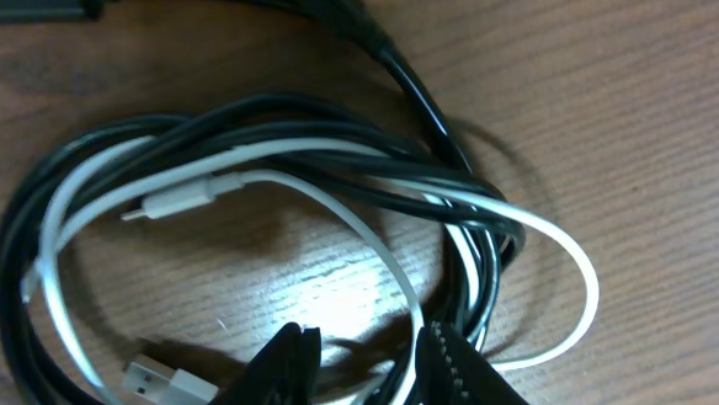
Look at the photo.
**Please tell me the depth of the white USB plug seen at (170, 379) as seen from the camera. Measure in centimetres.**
12.4 cm

